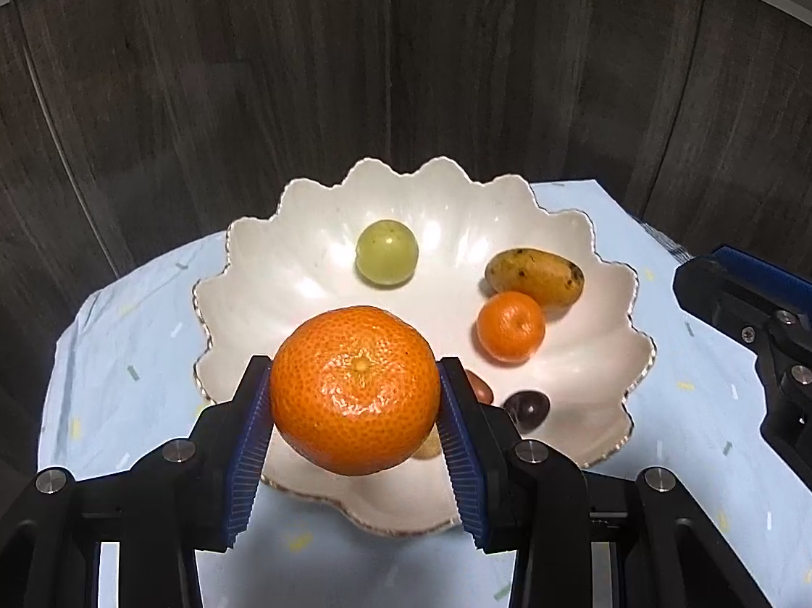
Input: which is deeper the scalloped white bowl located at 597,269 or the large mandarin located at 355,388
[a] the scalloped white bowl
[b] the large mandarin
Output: a
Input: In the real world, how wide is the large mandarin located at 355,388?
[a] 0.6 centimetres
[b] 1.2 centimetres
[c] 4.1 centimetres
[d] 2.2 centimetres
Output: c
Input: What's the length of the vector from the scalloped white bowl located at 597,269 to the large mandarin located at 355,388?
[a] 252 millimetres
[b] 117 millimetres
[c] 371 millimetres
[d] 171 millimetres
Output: a
